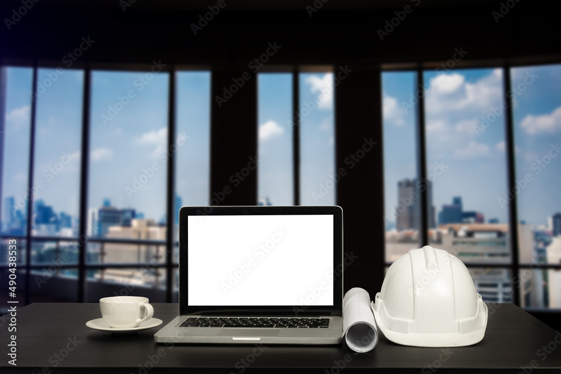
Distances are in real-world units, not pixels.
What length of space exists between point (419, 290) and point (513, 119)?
3701 millimetres

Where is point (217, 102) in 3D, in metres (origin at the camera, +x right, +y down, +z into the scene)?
(-0.61, -0.82, 4.18)

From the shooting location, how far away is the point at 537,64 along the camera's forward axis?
4.06 m

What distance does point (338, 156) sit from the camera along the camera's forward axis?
13.6 ft

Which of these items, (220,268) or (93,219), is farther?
(93,219)

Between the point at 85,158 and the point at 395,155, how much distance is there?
3.01 metres

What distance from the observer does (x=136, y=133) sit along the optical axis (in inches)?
168

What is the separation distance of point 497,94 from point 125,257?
12.8 feet

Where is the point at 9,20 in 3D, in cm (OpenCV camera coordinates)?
(-251, -154, 401)

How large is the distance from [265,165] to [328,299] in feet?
10.2

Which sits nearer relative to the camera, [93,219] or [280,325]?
[280,325]

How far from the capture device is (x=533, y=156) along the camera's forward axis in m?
4.01

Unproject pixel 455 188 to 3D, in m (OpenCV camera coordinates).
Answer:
(1.66, 0.01, 4.09)

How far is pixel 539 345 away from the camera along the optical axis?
1005 mm

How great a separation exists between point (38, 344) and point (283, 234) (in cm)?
66

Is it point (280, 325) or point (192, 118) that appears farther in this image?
point (192, 118)

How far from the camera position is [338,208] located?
3.92 feet

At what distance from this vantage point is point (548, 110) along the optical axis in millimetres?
4012

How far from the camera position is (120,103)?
428cm

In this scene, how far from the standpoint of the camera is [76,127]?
13.9 ft

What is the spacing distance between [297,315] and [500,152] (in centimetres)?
359
